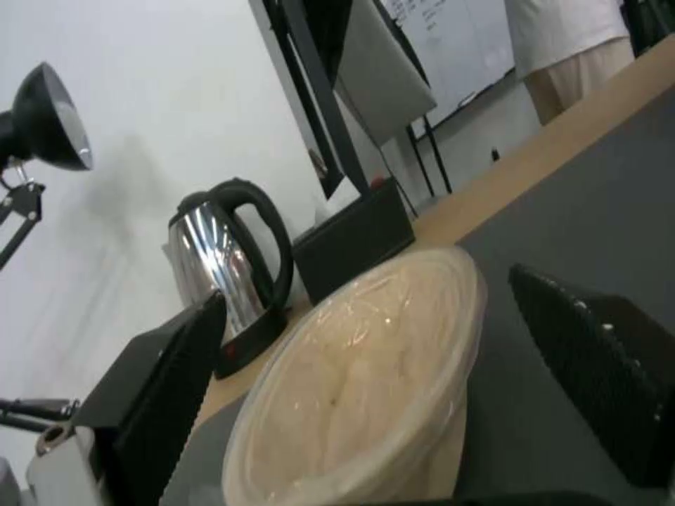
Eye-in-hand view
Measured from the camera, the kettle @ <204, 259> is 0.584 m away.
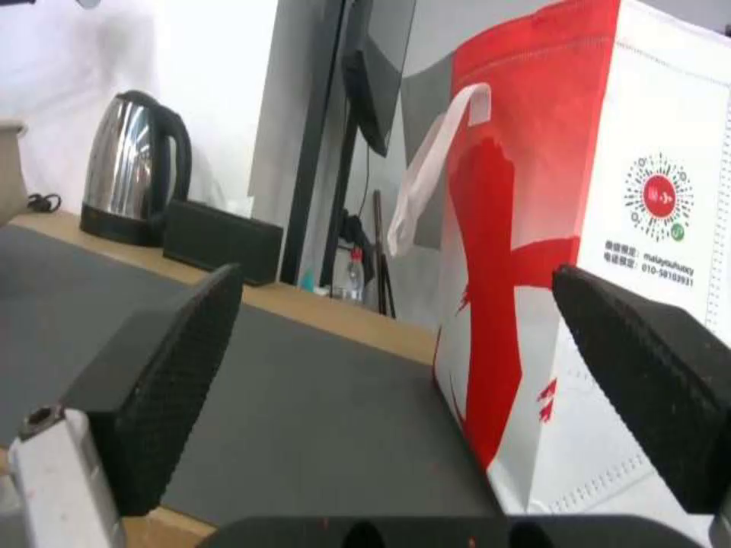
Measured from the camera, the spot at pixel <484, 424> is 0.349 m away.
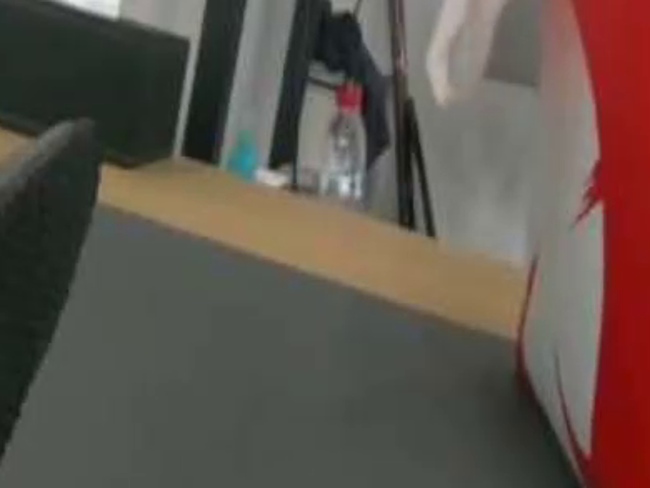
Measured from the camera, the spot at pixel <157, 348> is 0.440 m away.
